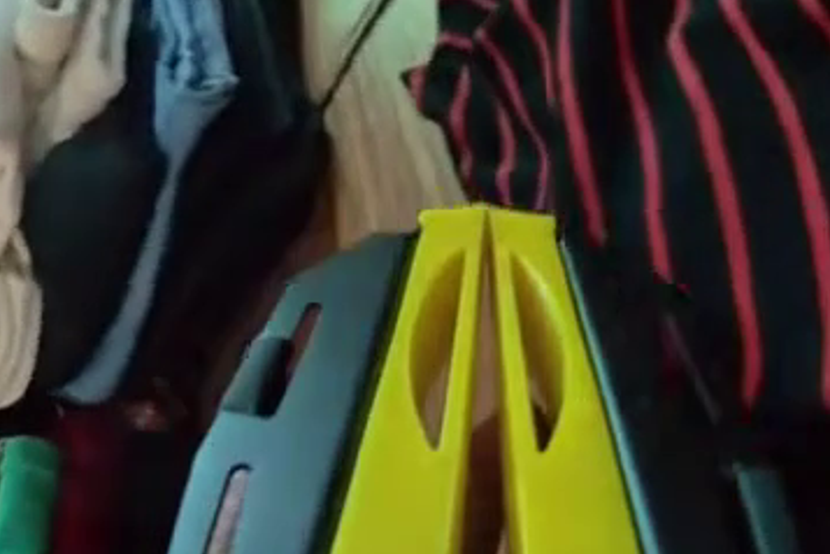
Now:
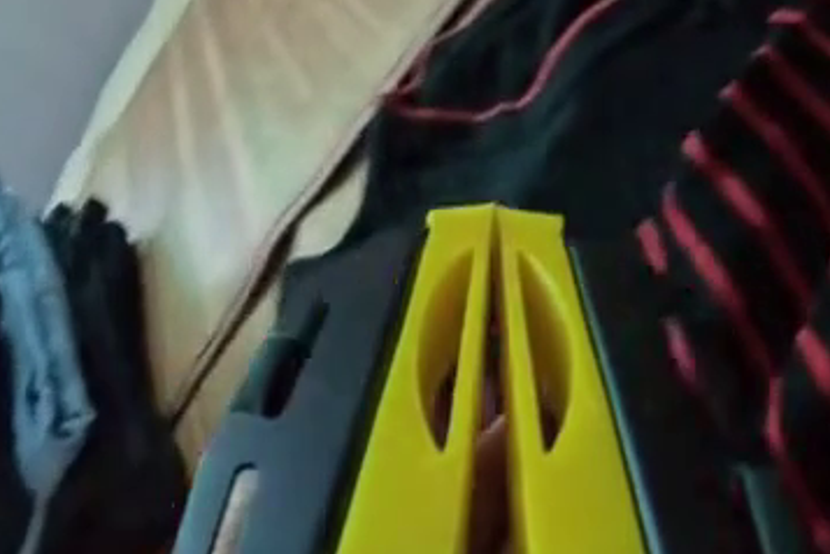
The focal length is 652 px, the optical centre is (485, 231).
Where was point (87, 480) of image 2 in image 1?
[226, 145]
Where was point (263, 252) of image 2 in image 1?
out of view
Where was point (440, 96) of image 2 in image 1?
out of view
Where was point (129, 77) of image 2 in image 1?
out of view
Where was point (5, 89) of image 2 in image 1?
out of view
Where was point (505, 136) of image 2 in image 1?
out of view
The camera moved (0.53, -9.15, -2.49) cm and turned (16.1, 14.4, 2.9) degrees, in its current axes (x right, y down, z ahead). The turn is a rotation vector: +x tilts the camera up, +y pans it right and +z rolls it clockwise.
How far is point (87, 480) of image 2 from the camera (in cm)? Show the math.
In image 1: (226, 145)
Lens distortion: too large to triangulate
Depth by eye: about 32.6 cm
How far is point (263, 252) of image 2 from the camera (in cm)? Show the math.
In image 1: out of view, so can't triangulate
Depth by eye: about 38.4 cm
